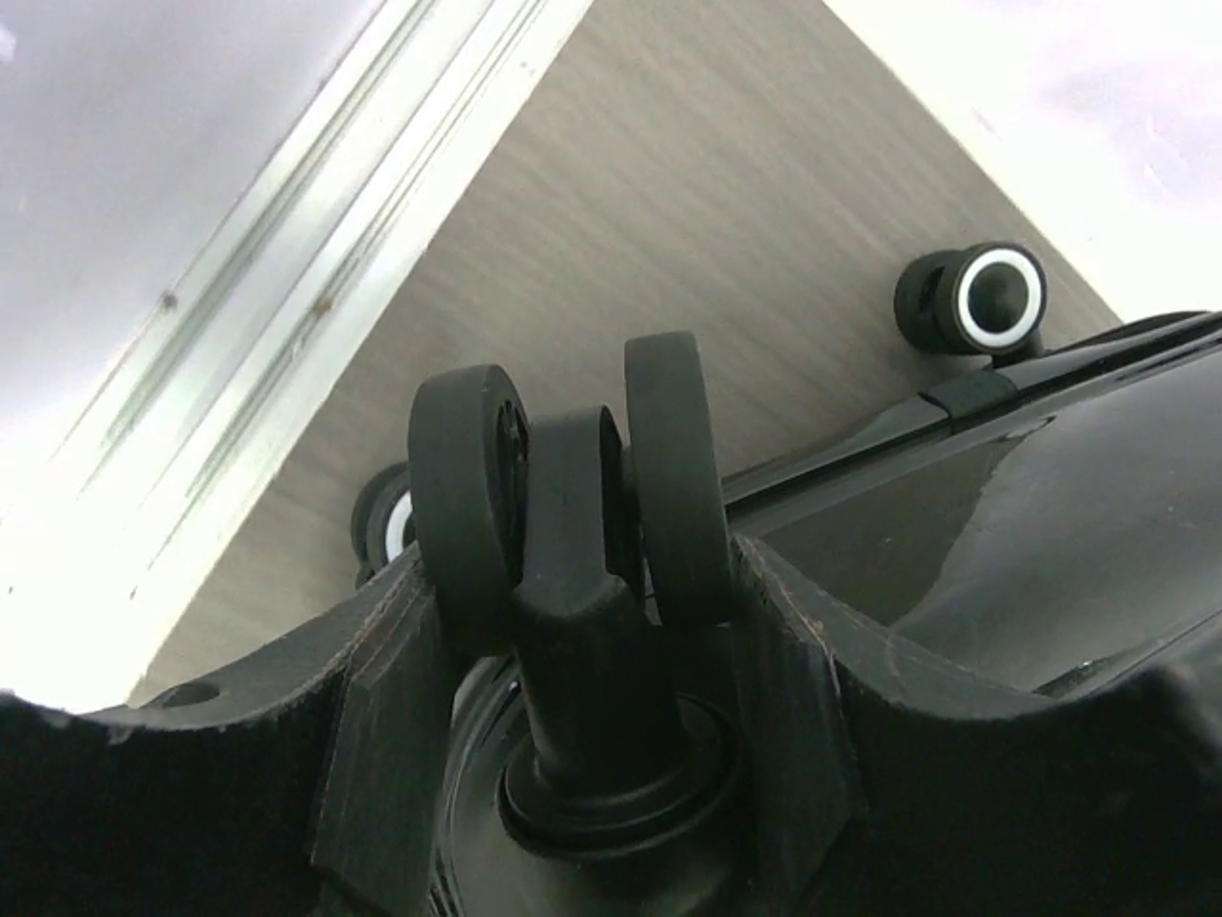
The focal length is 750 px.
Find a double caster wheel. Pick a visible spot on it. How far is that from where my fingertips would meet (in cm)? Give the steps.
Where the fingertips would meet: at (595, 554), depth ≈ 14.9 cm
Double caster wheel: at (974, 300), depth ≈ 36.2 cm
Forward = object depth - fingertip depth = 36.2 - 14.9 = 21.3 cm
Right of the fingertips ≈ 17.9 cm
Down from the fingertips ≈ -9.7 cm
Straight-line distance = √(forward² + right² + down²) = √(21.3² + 17.9² + (-9.7)²) = 29.5 cm
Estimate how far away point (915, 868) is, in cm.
6.5
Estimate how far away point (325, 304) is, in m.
0.311
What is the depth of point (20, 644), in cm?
27.6
